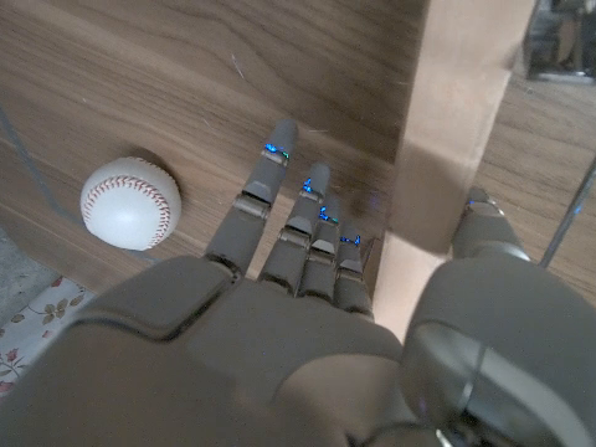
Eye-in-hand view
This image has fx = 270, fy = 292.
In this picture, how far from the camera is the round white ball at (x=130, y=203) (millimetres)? 217 millimetres
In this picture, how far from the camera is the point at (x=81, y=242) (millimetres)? 444 millimetres
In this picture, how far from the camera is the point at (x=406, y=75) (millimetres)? 140 millimetres
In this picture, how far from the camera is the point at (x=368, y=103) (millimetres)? 156 millimetres
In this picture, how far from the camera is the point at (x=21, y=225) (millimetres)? 497 millimetres
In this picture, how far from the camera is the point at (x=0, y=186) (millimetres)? 440 millimetres
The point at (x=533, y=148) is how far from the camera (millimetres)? 132 millimetres
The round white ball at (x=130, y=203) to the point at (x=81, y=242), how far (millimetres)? 306 millimetres
